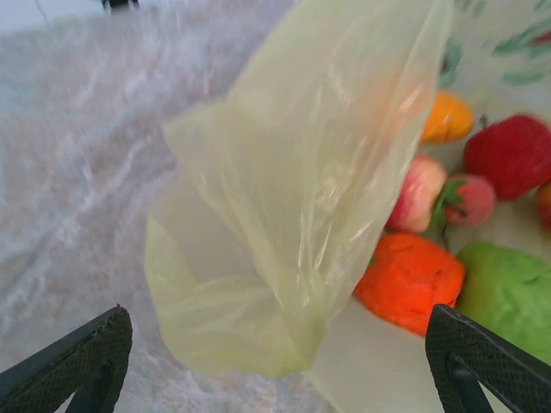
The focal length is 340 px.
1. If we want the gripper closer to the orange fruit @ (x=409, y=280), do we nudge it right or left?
right
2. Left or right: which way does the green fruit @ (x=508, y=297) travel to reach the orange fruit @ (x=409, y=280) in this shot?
left
